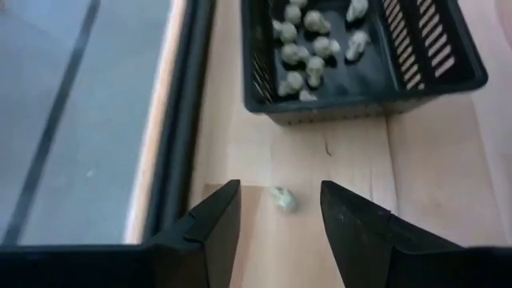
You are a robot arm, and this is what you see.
Question: Fingertips to the pale trinket seen at <282, 198>, what's the distance in cm? Say it as you would aloud.
Answer: five centimetres

Question: Tell me the gap between the fingertips and the black bin seen at <448, 76>. Use cm. Say it as you would aloud.
Answer: eleven centimetres

